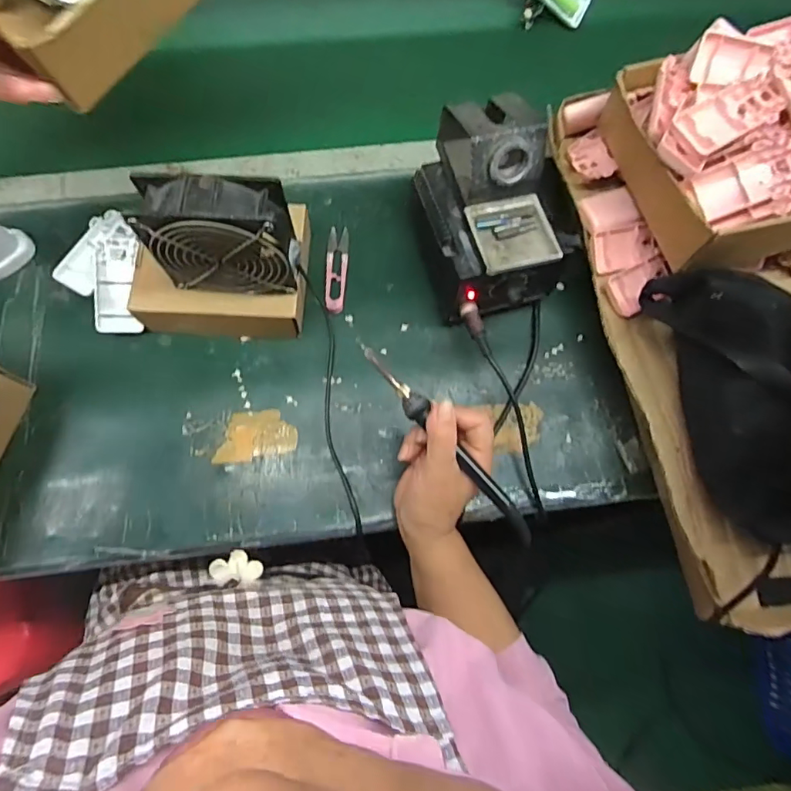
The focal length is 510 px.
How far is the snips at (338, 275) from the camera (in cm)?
55.3
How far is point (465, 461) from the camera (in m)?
0.405
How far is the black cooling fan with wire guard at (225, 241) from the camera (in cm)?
44.0
